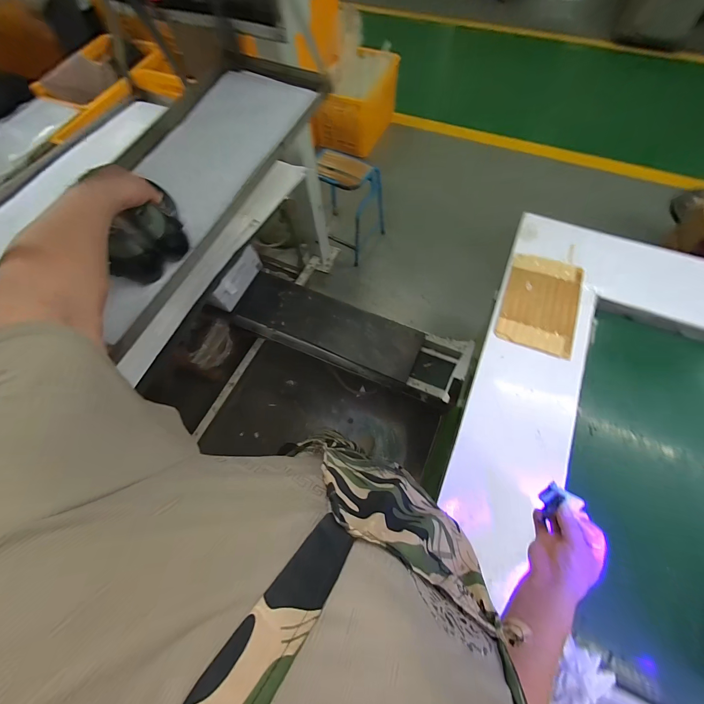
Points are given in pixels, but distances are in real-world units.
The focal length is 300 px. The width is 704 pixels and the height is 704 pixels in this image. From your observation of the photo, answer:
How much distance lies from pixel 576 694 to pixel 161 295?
96.3cm

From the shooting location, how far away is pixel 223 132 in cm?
70.5

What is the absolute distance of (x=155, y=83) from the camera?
5.500 feet

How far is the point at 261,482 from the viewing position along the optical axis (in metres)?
0.231

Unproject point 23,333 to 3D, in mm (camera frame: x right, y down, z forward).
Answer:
(-253, -14, 234)

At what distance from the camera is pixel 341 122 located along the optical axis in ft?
6.774

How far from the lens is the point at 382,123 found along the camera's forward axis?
232.2 centimetres

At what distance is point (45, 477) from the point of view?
0.155 metres

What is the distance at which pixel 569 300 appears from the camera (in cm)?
84.1

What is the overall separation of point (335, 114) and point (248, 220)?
1483mm

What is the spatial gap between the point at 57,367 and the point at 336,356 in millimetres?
1217

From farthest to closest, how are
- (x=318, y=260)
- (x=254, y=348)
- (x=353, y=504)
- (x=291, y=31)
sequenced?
(x=318, y=260), (x=254, y=348), (x=291, y=31), (x=353, y=504)

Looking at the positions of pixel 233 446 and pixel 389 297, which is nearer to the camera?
pixel 233 446

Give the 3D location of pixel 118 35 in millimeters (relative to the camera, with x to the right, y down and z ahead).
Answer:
(-1233, -1671, 1603)

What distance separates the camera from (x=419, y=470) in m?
1.328

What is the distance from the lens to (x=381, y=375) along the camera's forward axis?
54.68 inches

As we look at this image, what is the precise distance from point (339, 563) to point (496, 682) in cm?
14.9

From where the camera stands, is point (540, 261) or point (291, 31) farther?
point (540, 261)

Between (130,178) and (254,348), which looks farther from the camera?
(254,348)

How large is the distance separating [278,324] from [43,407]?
1225mm

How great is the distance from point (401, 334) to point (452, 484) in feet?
2.430

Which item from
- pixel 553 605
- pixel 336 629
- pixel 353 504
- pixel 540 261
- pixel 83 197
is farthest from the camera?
pixel 540 261

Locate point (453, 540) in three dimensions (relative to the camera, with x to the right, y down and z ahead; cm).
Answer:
(11.3, 20.9, 33.7)
